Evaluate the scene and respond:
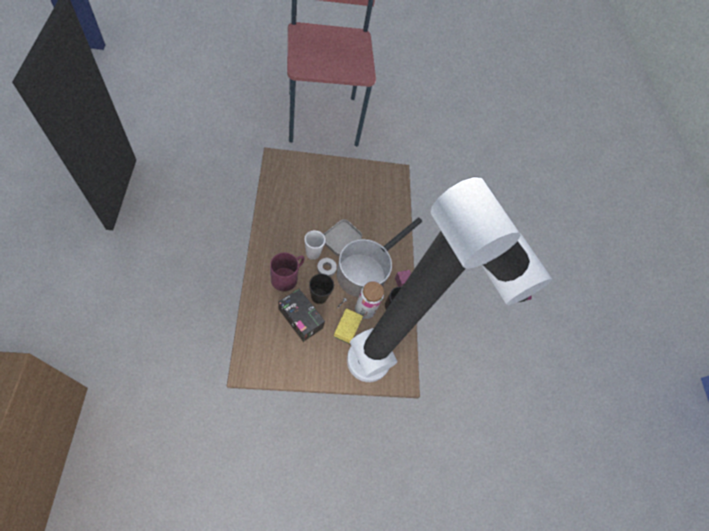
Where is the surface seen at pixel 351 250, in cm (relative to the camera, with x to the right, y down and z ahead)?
(-1.0, -5.2, 148.4)

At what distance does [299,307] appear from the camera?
4.397ft

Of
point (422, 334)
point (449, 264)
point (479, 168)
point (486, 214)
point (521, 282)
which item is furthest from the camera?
point (479, 168)

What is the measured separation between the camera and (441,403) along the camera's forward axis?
196.6cm

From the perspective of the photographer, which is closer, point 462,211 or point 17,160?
point 462,211

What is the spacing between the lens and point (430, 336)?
2.105 meters

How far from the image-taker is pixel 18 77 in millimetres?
1368

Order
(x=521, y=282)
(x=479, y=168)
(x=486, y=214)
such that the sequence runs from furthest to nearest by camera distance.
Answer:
(x=479, y=168) > (x=521, y=282) > (x=486, y=214)

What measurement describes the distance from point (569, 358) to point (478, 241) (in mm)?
1795

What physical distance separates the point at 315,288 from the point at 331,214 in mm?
305

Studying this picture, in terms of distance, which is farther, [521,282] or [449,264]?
[521,282]

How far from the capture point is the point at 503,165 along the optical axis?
8.873 feet

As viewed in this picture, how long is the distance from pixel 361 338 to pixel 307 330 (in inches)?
6.67

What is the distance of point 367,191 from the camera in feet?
5.465

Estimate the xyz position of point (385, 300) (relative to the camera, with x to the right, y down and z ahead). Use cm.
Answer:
(10.3, 11.5, 145.3)

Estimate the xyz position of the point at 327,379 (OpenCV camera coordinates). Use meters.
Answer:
(-0.080, 0.338, 1.317)

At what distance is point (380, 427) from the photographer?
1879 millimetres

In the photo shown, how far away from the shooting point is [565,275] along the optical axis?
2390 mm

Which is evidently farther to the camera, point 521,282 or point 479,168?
point 479,168

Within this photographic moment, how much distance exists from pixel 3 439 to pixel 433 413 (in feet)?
4.973

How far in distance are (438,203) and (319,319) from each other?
2.342 ft

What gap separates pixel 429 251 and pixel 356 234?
777 millimetres

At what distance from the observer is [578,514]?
1835mm
